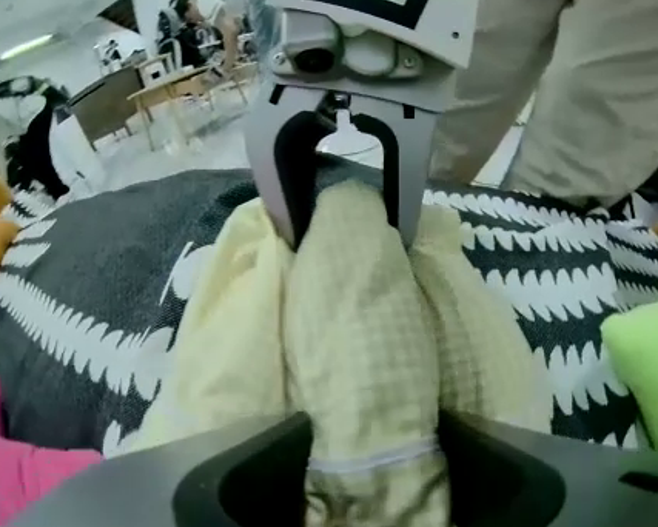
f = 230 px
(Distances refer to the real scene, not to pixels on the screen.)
Judging from the image, how far is the point at (561, 234) from the point at (410, 187)? Answer: Around 0.168 m, point to point.
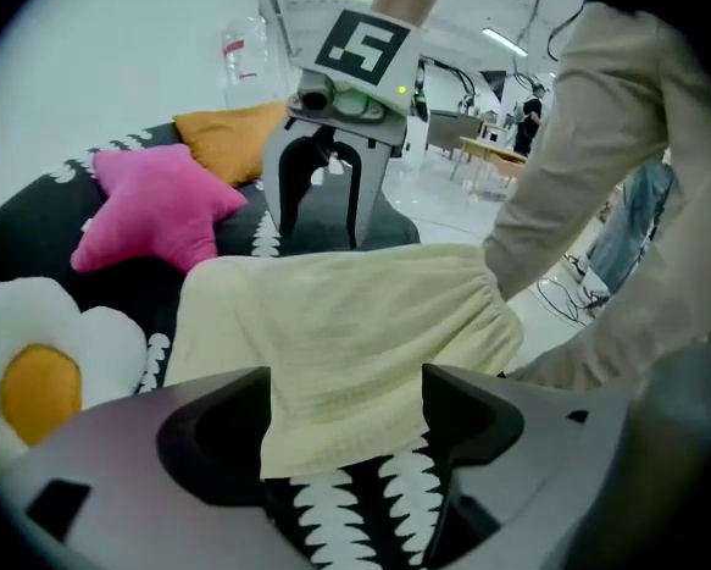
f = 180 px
Judging from the image, how far is the point at (262, 350) from the shorts at (354, 333)? Answer: Around 0.079 m, point to point.
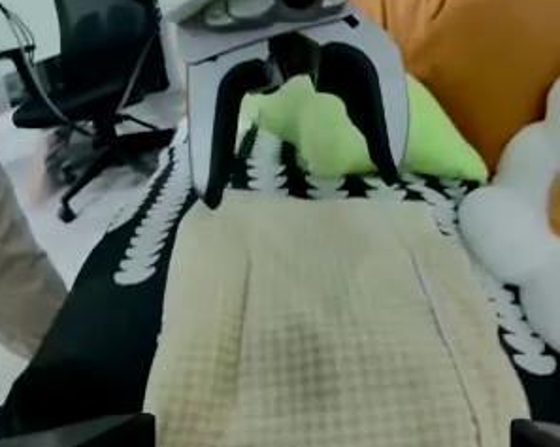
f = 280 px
Judging from the image, how far is the point at (385, 144) from the point at (242, 34)? Answer: Around 0.108 m, point to point.
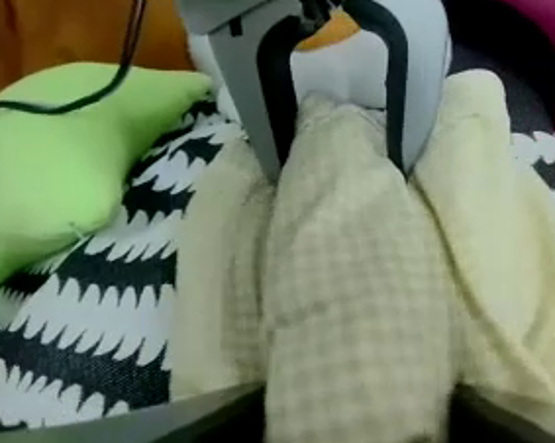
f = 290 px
Judging from the image, how far is the point at (100, 108) from the point at (393, 81)? Answer: Around 0.253 m, point to point.
